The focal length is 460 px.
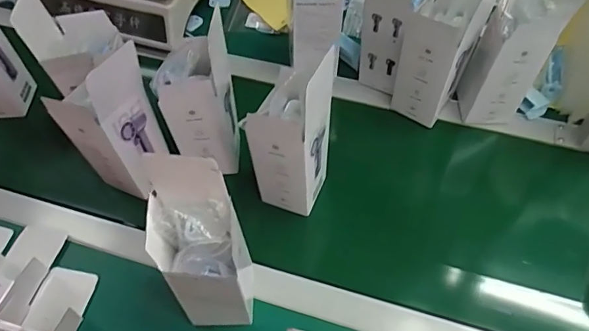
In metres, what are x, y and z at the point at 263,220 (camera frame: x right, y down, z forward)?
(-0.052, 0.094, 0.782)

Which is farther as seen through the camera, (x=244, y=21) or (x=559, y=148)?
(x=244, y=21)

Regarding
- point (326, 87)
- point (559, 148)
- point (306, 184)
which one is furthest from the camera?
point (559, 148)

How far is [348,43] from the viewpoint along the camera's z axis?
0.76 metres

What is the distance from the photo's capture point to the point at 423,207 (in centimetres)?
82.4

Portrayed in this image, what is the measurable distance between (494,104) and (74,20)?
583mm

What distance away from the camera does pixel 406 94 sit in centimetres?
66.8

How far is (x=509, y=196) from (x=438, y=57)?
396 mm

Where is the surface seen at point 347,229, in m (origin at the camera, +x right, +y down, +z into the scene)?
(0.095, 0.115, 0.817)

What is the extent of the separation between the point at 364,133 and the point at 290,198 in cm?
22.1

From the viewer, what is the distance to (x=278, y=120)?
48.6 cm

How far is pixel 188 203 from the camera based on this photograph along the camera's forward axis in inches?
16.79

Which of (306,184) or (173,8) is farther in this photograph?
(173,8)

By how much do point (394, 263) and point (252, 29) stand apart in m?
0.50

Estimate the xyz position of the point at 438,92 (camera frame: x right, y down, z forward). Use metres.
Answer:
(0.199, -0.101, 0.630)

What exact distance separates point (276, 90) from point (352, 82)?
0.26m

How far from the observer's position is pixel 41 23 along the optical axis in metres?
0.55

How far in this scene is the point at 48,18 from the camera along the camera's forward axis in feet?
1.82

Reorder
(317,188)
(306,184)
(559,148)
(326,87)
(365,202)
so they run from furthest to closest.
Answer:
(365,202) > (559,148) > (317,188) > (306,184) > (326,87)

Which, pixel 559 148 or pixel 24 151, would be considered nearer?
pixel 559 148

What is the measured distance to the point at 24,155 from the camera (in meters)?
0.84

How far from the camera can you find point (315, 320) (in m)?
0.59

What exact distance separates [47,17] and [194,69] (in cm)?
19.0
